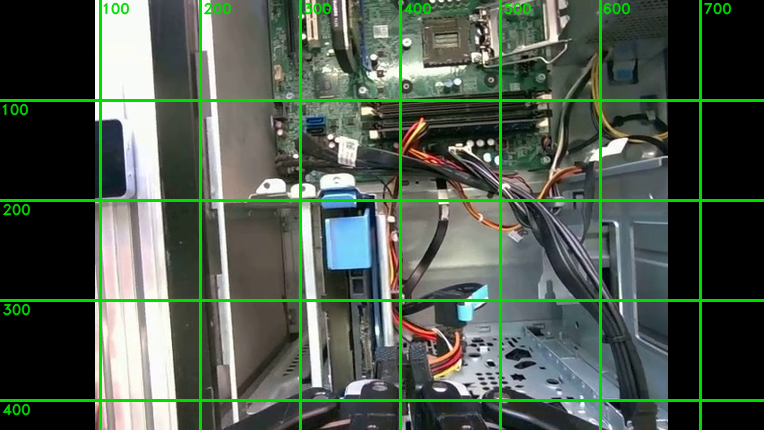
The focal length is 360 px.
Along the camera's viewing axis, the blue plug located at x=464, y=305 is 19.8 centimetres out.
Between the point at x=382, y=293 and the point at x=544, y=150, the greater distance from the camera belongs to the point at x=544, y=150.
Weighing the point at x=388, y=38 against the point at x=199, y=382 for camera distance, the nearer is the point at x=199, y=382.
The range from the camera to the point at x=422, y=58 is 31.4 centimetres.
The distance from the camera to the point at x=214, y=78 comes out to 17.3 centimetres.
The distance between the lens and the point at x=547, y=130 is 30.9 centimetres.
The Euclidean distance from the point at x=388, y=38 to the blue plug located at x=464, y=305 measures 24.3 centimetres.
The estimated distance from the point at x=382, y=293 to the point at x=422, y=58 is 22.3 centimetres.
